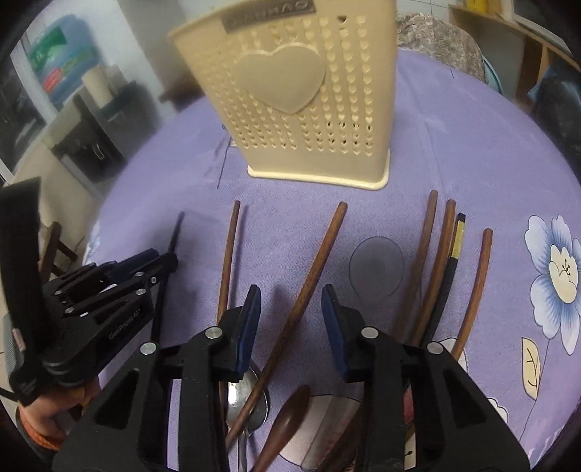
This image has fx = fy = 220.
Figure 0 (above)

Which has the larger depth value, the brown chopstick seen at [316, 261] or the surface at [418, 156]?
the surface at [418, 156]
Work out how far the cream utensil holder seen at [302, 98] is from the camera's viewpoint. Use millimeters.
124 mm
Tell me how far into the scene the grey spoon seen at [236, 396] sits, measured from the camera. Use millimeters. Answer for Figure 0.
125 mm
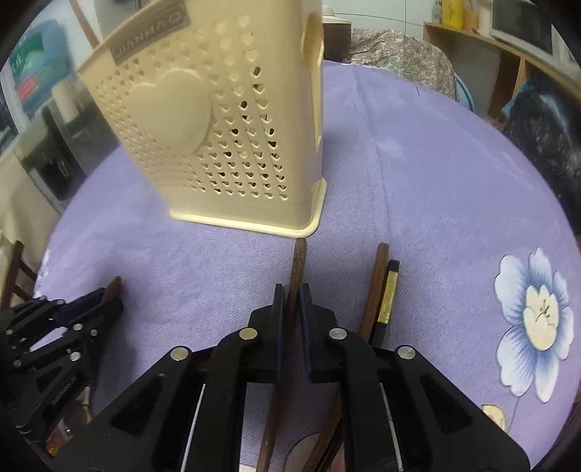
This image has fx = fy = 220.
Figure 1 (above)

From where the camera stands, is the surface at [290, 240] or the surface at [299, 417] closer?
the surface at [299, 417]
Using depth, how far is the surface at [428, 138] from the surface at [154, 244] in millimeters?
302 mm
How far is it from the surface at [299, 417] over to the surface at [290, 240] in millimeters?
113 mm
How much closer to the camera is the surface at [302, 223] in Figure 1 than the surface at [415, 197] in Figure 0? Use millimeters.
24 mm
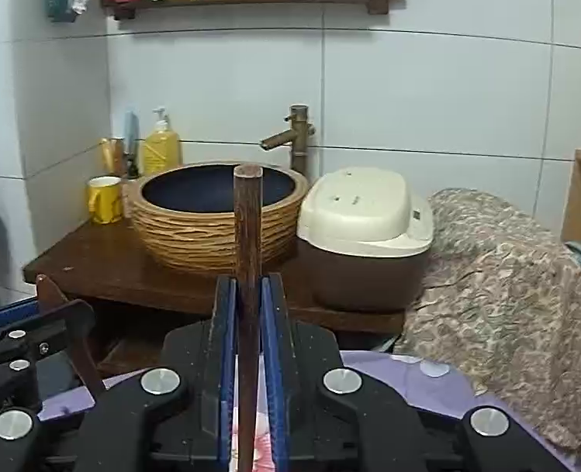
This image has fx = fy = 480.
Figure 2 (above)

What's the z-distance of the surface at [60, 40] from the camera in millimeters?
955 mm
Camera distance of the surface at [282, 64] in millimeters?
1129 mm
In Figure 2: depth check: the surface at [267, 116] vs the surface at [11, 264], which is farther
the surface at [267, 116]
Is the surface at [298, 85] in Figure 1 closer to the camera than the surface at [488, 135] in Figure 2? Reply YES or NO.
YES
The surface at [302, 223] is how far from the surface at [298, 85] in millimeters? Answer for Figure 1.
89 mm
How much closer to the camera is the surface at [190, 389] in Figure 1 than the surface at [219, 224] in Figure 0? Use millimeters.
148 mm
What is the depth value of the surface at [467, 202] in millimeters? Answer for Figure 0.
154 mm
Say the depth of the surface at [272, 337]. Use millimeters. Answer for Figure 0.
143 mm
